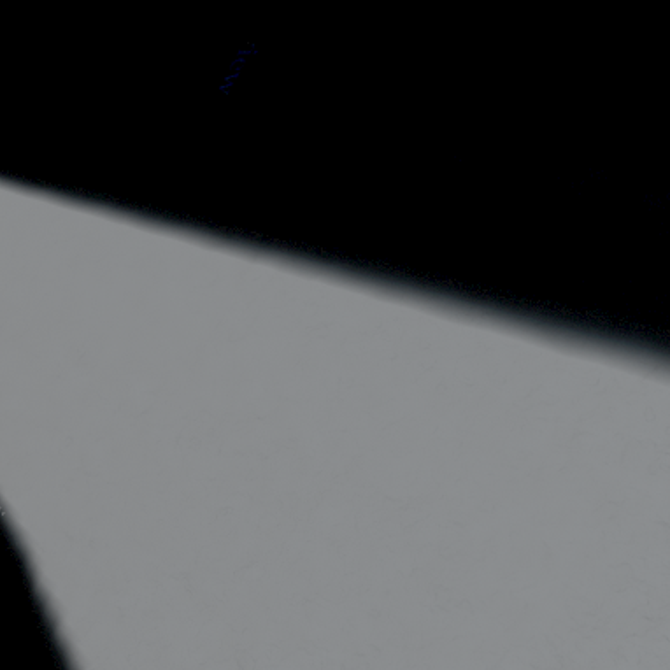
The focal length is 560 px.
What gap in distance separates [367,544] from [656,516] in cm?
75

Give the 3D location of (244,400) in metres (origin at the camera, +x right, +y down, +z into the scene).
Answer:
(-0.35, 0.26, 2.11)

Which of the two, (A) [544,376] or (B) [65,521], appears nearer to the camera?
(A) [544,376]

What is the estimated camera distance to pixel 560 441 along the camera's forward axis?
1.62 metres

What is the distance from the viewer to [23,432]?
255 cm

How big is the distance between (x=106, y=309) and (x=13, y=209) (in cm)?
139

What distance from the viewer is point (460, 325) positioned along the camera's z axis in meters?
1.89

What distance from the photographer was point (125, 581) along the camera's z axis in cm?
200

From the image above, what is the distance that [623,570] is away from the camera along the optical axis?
4.75 feet

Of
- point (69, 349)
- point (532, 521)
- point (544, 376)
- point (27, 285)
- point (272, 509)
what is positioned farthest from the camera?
point (27, 285)

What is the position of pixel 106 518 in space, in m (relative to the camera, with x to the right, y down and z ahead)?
(-0.94, 0.75, 2.15)

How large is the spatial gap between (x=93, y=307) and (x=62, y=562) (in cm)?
121

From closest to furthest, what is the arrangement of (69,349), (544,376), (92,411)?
1. (544,376)
2. (92,411)
3. (69,349)

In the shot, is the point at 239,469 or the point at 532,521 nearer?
the point at 532,521

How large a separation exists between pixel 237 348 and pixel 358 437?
66 centimetres

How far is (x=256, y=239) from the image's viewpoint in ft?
7.94

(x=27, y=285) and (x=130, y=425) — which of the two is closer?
(x=130, y=425)

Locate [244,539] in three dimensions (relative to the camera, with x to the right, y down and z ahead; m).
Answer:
(-0.32, 0.71, 1.87)

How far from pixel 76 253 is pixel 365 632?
94.0 inches

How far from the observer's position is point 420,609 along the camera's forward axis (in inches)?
62.0

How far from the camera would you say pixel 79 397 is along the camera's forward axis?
2.48 meters

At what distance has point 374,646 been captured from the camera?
5.15 ft

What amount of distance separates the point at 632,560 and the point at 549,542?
18cm
